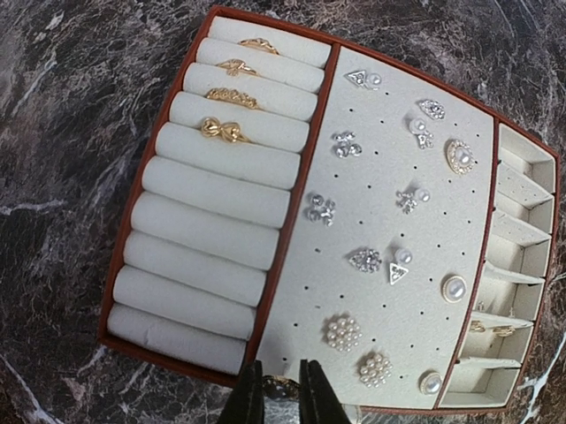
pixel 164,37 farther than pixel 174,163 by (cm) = 2.7
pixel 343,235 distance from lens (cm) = 11.1
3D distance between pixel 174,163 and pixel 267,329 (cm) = 7.1
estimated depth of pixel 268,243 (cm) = 11.0
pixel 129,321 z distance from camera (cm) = 10.4
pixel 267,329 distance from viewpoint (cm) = 10.6
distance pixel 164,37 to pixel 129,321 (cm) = 14.0
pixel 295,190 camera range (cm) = 11.2
